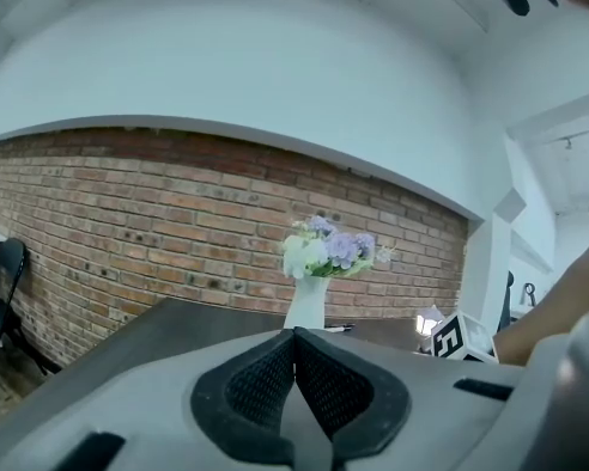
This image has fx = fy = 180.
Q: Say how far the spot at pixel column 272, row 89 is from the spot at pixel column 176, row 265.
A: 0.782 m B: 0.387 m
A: A
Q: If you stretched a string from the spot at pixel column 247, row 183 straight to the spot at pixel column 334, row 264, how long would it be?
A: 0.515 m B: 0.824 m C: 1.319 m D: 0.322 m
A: A
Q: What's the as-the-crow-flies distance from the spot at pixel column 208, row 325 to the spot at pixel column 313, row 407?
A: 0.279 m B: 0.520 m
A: B
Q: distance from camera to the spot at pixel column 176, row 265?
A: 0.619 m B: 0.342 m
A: A
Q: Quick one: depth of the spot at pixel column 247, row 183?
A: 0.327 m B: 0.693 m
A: B
